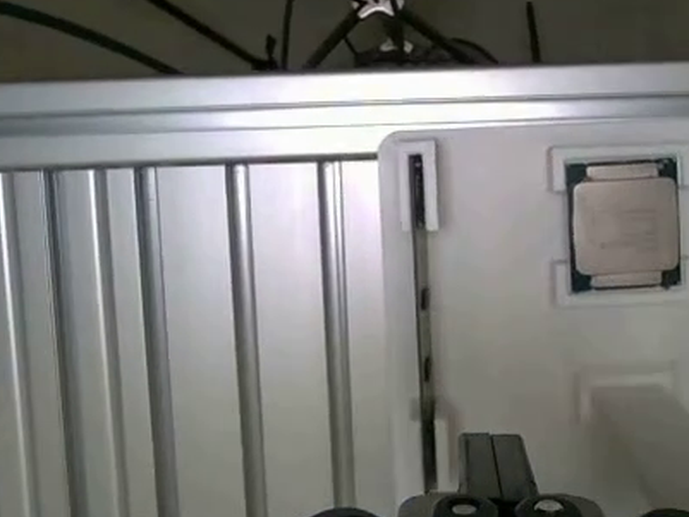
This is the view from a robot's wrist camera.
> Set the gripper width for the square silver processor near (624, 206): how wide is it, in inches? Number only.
1.6
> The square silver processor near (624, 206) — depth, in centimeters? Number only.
26.7
